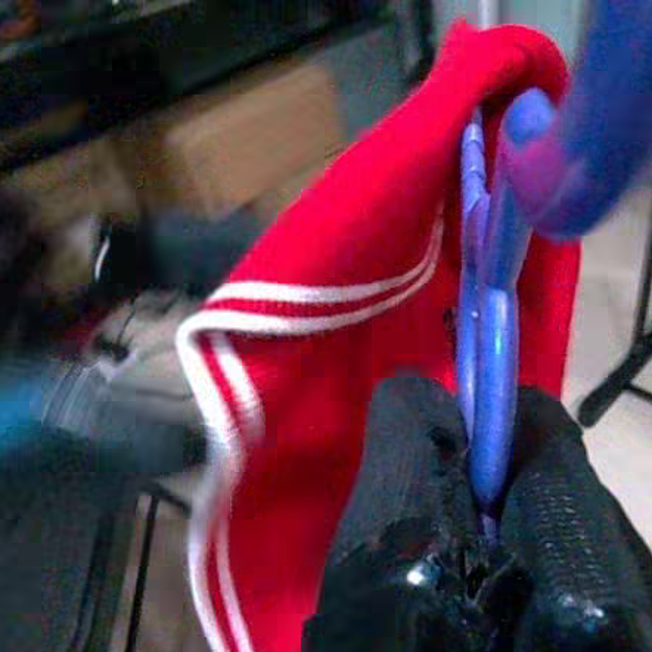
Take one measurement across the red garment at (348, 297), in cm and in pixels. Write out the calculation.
Real size ≈ 12.2 cm
Edge pixels: (194, 591), (491, 29)
Apparent size = √((491 - 194)² + (591 - 29)²) = 636 px
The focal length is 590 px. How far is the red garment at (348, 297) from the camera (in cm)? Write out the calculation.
Distance from the camera = focal length · real size / apparent size = 590 · 12.2 / 636 = 11.3 cm
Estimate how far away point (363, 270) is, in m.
0.110
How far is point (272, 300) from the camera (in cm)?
10.0
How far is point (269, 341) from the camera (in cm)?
10.4
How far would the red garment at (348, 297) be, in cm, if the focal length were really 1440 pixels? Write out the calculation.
Distance from the camera = focal length · real size / apparent size = 1440 · 12.2 / 636 = 27.6 cm
